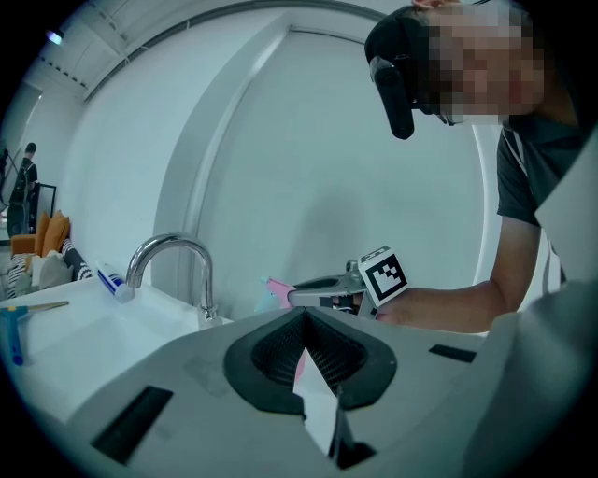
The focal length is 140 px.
### Report the point-to-point distance between the tap seen at (206, 289) and the point at (412, 178). Answer in centimeters.
Around 78.0 cm.

### What depth does the camera see the tap seen at (206, 289) at? Answer in centimeters.
About 24.8 cm.

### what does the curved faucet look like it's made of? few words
Shiny metal, probably chrome-plated

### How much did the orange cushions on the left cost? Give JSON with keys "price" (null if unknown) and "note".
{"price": null, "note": "can't tell the price from a photo"}

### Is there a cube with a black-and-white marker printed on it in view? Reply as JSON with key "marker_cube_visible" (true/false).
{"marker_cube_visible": true}

